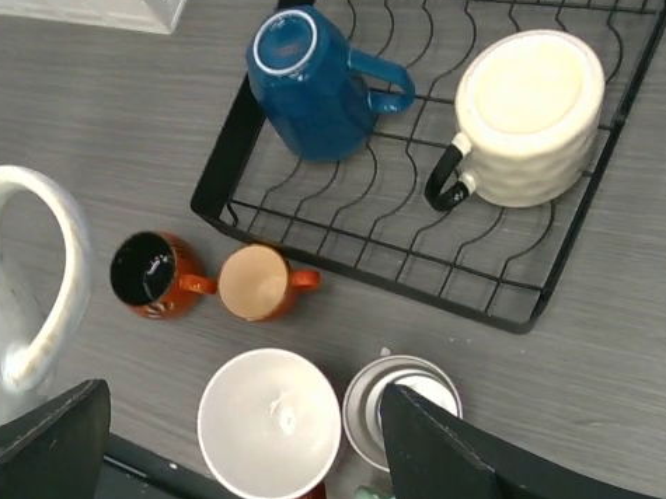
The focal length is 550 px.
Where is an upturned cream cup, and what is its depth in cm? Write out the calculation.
Location: (527, 115)
Edge pixels: (455, 106), (590, 150)
Span in the image = √((590 - 455)² + (150 - 106)²) = 142 px
Actual span ≈ 8.9 cm
Distance = focal length · actual span / span in the image = 550 · 8.9 / 142 = 34.5 cm
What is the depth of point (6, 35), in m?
0.71
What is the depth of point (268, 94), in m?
0.39
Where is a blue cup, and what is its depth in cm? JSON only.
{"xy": [309, 79], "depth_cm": 37.4}
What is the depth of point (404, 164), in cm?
46.0
